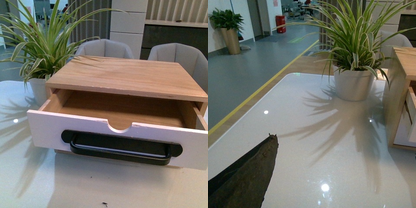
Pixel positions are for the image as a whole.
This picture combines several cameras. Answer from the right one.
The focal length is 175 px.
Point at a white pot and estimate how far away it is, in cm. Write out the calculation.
Position in the image: (353, 82)
Opposite edges: (334, 81), (371, 88)
Size in pixels = sqrt((371 - 334)^2 + (88 - 81)^2) = 38 px
True size: about 14.4 cm
Depth = focal length * true size / size in pixels = 175 * 14.4 / 38 = 66.3 cm
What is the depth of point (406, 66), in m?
0.406
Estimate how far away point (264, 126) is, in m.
0.546
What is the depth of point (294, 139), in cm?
49.6
